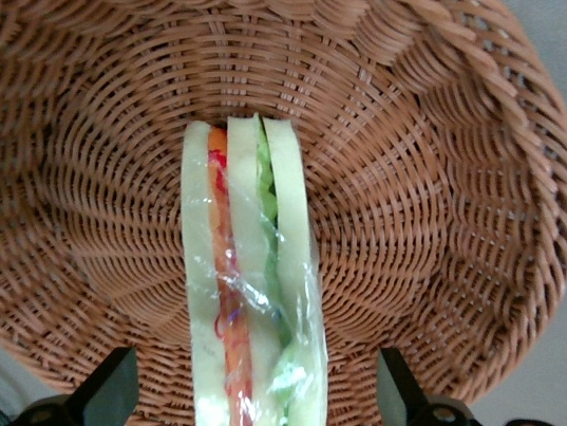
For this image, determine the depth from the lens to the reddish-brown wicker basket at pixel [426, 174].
Estimated at 19.5cm.

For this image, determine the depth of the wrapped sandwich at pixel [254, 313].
Estimated at 15.3cm.

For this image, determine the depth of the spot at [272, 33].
Estimated at 17.1cm.

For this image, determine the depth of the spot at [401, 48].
Estimated at 15.0cm.

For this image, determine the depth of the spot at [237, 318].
Estimated at 15.2cm.

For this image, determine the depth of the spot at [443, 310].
Estimated at 22.1cm.

